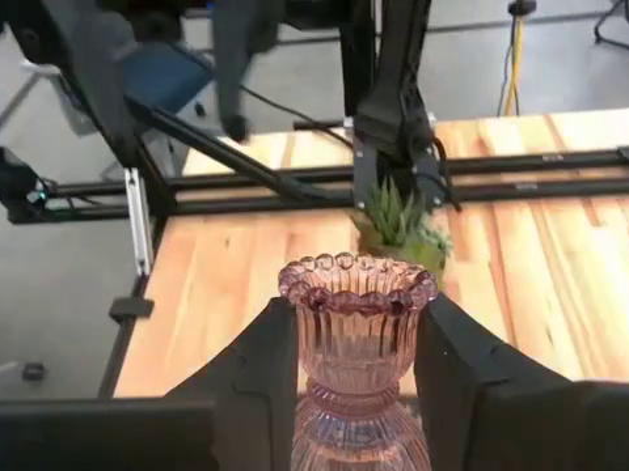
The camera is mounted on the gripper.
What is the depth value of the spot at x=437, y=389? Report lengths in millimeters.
Around 76 millimeters.
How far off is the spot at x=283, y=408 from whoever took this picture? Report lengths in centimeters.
Around 7.5 centimeters.
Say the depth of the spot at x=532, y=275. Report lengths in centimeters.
Around 54.2 centimeters.
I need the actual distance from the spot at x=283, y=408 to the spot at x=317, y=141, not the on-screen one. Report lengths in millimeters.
Around 697 millimeters.
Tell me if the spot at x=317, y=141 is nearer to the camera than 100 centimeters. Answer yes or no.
Yes.
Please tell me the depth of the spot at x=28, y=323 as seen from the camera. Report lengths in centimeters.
Around 161.4 centimeters.
